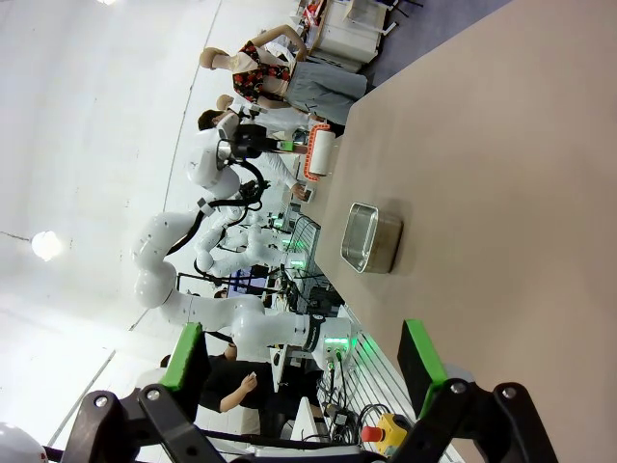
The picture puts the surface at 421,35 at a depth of 3.15 metres.
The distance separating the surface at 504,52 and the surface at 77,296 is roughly 5.34 metres.
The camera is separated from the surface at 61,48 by 3.47 metres.
